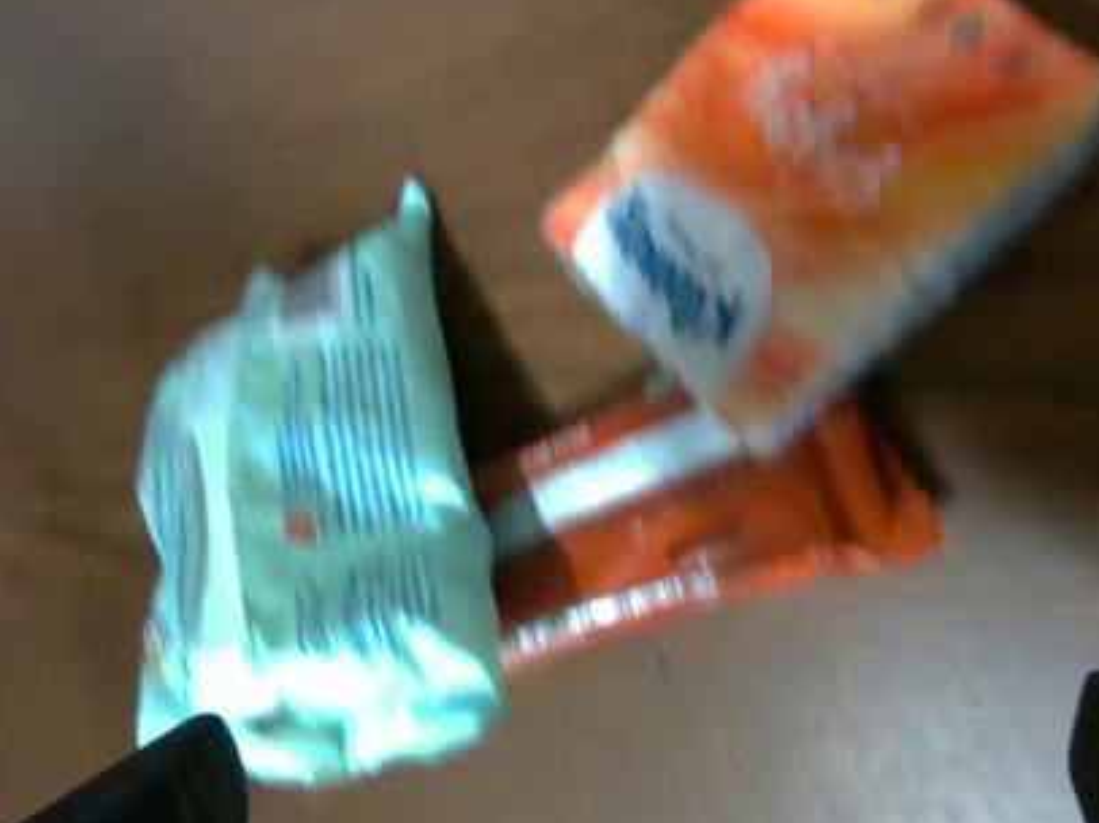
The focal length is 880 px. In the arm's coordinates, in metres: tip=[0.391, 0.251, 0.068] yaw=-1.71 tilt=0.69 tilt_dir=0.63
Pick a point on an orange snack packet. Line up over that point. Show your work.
Orange snack packet: pixel (862, 131)
Spot straight below the gripper: (841, 660)
Error right in the picture ≈ 0.015 m
Error up in the picture ≈ 0.082 m
Picture right, in the arm's axes = (cos(yaw), sin(yaw)) = (cos(-1.71), sin(-1.71)) = (-0.139, -0.990)
Picture up, in the arm's axes = (-sin(yaw), cos(yaw)) = (0.990, -0.139)
Move = error right * picture right + error up * picture up = 0.015 * (-0.139, -0.990) + 0.082 * (0.990, -0.139) = (0.079, -0.026) m
Goal = tip + move = (0.391, 0.251) + (0.079, -0.026) = (0.470, 0.225) m
Length of the move = sqrt(0.079^2 + (-0.026)^2) = 0.083 m
Lined up before the move (within 0.02 m)? 0.083 >= 0.02, so no
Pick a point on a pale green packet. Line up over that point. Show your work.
Pale green packet: pixel (326, 610)
Spot straight below the gripper: (841, 660)
Error right in the picture ≈ -0.074 m
Error up in the picture ≈ 0.010 m
Picture right, in the arm's axes = (cos(yaw), sin(yaw)) = (cos(-1.71), sin(-1.71)) = (-0.139, -0.990)
Picture up, in the arm's axes = (-sin(yaw), cos(yaw)) = (0.990, -0.139)
Move = error right * picture right + error up * picture up = -0.074 * (-0.139, -0.990) + 0.010 * (0.990, -0.139) = (0.020, 0.072) m
Goal = tip + move = (0.391, 0.251) + (0.020, 0.072) = (0.411, 0.323) m
Length of the move = sqrt(0.020^2 + 0.072^2) = 0.075 m
Lined up before the move (within 0.02 m)? 0.075 >= 0.02, so no
